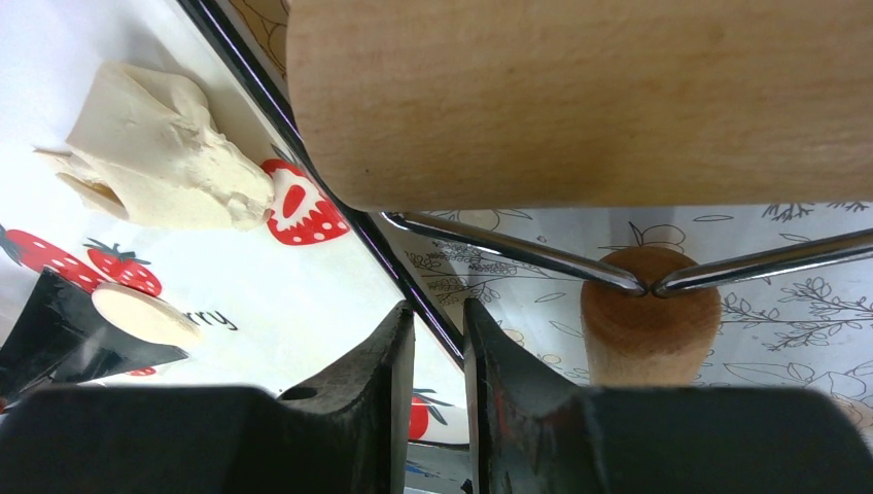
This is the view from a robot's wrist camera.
1. L/R offset to the dough at x=143, y=316 from the tips (cm)?
Estimate: 15 cm left.
2. Tell me how far into the scene the dough at x=143, y=316 sits, measured from the camera. (Unit: cm)
The depth is 23 cm.
